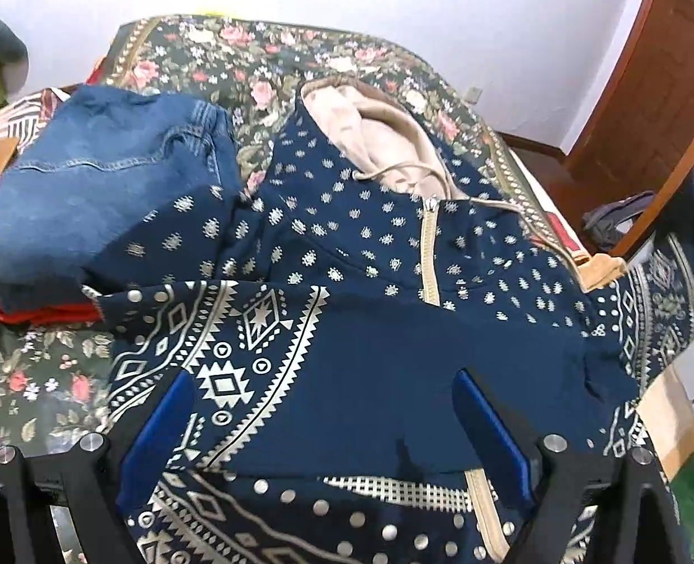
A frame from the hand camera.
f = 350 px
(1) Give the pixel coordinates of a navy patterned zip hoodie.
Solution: column 379, row 274
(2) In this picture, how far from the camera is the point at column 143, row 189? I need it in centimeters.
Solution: 22.0
